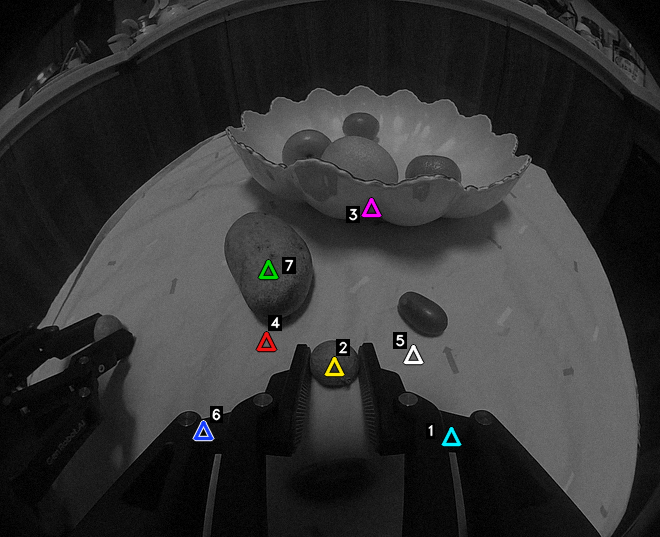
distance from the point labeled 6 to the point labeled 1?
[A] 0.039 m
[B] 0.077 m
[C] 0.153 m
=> [B]
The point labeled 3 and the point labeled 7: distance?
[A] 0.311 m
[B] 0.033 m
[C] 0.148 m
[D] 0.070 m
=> [D]
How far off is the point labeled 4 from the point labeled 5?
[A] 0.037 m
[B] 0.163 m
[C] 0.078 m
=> [C]
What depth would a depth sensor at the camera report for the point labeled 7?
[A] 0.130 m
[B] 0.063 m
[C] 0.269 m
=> [A]
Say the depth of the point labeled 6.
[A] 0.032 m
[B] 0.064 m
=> [B]
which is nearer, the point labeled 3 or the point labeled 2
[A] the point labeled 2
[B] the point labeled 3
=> [A]
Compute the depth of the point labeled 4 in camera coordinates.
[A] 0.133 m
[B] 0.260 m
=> [A]
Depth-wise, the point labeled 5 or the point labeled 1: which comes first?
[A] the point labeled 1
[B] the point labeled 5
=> [A]
